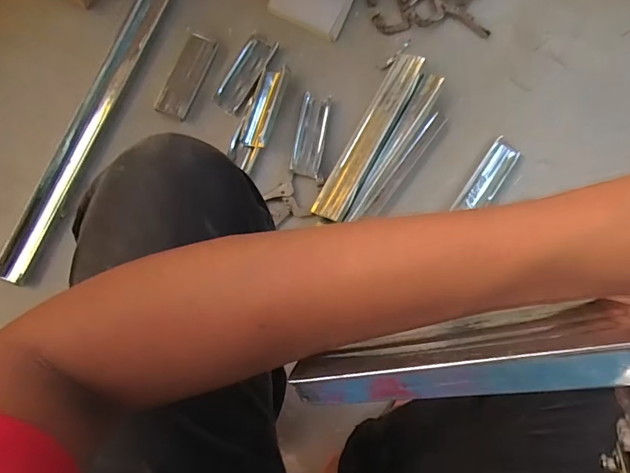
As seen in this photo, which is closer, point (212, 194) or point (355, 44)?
point (212, 194)

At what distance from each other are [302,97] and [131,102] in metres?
0.275

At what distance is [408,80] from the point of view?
67.9 cm

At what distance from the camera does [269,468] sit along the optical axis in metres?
0.333

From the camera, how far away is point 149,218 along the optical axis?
249mm

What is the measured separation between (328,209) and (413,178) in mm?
155

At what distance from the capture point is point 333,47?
699 millimetres

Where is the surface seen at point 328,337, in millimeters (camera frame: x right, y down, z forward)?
(5, 41, 168)

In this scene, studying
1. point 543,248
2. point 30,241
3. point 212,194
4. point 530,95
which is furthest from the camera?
point 530,95

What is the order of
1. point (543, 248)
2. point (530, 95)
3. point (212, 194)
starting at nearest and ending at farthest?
point (543, 248) < point (212, 194) < point (530, 95)

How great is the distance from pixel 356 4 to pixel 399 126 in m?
0.224

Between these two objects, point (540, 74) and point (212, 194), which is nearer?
point (212, 194)

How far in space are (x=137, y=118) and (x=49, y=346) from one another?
0.573m

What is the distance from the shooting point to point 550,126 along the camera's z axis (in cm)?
69.7

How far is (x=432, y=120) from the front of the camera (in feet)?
2.221

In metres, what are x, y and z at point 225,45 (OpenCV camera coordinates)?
(-0.152, -0.324, 0.702)

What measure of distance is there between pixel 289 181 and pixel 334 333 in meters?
0.514

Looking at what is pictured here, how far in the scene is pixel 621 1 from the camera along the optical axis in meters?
0.734

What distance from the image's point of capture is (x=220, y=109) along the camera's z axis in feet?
2.198

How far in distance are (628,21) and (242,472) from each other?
3.007 feet

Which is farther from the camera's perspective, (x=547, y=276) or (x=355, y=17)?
(x=355, y=17)

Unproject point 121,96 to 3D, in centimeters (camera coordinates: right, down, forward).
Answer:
(-31.1, -22.4, 66.3)

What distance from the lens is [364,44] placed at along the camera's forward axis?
0.703m
